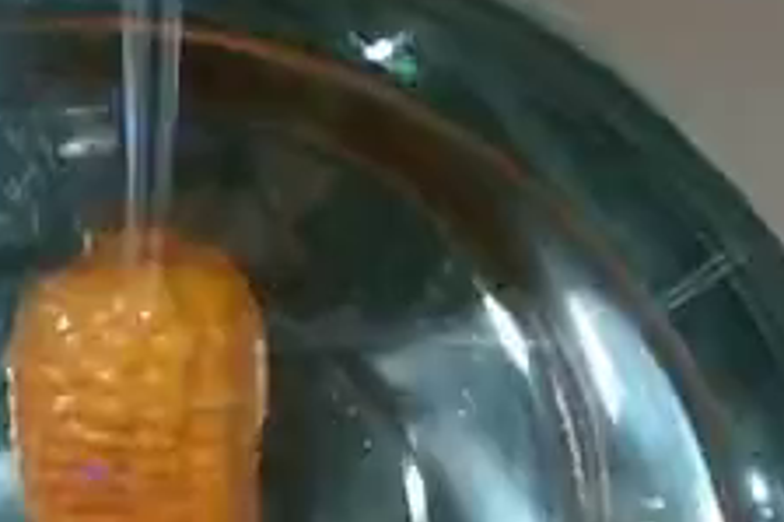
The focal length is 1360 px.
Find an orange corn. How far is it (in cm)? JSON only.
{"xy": [134, 352], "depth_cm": 22.3}
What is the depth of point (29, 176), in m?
0.226
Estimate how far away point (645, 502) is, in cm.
22.1
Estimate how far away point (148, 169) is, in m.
0.223
